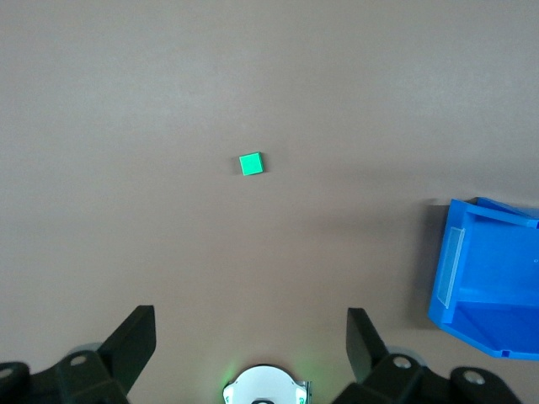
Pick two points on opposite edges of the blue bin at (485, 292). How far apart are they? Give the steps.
Actual size ≈ 27.3 cm
Opposite edges: (483, 198), (483, 351)
Size in pixels = 351 − 198 = 153 px
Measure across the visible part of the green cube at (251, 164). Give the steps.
Actual size ≈ 3.9 cm
Opposite edges: (241, 166), (262, 162)
Size in pixels = √((262 − 241)² + (166 − 162)²) = 21 px
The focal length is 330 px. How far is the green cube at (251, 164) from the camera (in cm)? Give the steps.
Distance = focal length × actual size / size in pixels = 330 × 3.9 / 21 = 61.3 cm
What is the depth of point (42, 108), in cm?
62.1
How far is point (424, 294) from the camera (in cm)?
67.6
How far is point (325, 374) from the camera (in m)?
0.733
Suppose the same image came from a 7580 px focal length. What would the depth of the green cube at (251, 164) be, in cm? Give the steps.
Distance = focal length × actual size / size in pixels = 7580 × 3.9 / 21 = 1407.7 cm
